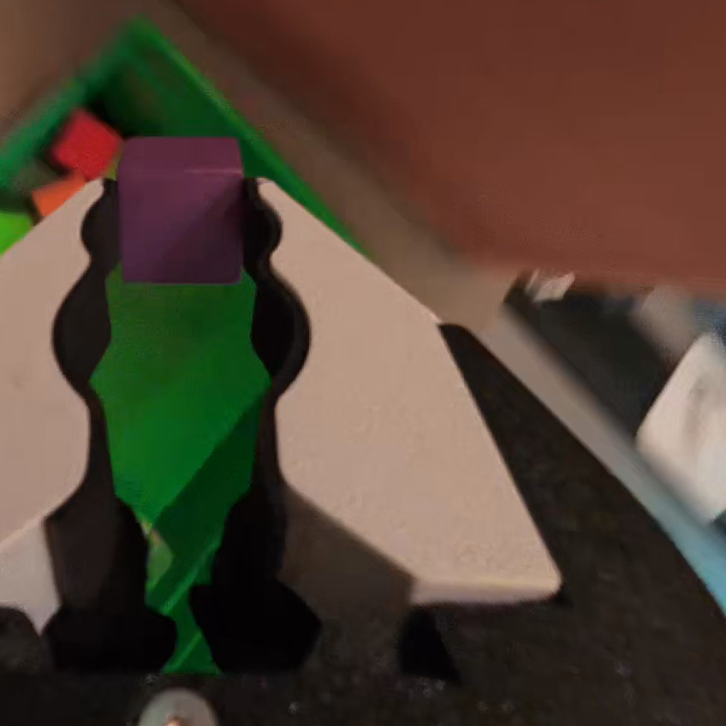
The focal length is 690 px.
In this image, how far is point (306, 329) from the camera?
0.310ft

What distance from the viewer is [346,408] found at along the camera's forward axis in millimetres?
85

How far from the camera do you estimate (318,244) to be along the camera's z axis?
110 millimetres

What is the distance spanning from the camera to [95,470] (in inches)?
2.84

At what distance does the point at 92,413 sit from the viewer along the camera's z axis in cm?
7.9

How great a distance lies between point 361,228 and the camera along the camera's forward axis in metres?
0.413

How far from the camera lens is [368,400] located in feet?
0.285

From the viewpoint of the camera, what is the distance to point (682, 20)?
0.187 meters

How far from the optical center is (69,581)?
2.83 inches
